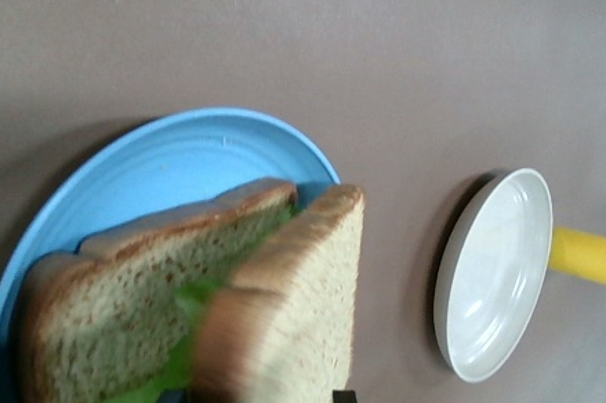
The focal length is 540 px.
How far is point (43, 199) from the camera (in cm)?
21.2
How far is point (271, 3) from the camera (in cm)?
26.9
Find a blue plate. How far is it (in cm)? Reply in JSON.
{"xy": [185, 158], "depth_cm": 24.7}
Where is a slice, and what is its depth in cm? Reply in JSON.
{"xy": [102, 320], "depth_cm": 22.0}
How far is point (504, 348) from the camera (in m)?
0.528
